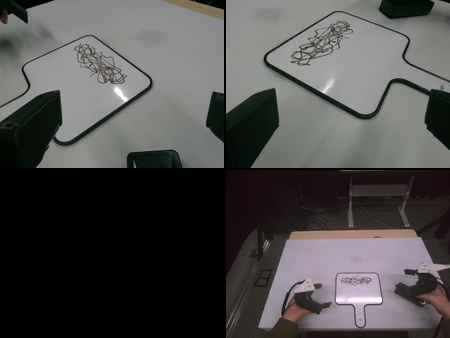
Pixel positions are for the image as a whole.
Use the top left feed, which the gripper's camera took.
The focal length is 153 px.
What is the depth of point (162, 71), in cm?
25.4
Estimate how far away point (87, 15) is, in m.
0.428
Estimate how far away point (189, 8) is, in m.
0.408
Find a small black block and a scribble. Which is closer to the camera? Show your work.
Small black block: at (153, 159), depth ≈ 14.2 cm
Scribble: at (99, 64), depth ≈ 27.3 cm
Compare the depths: 14.2 < 27.3
Answer: small black block
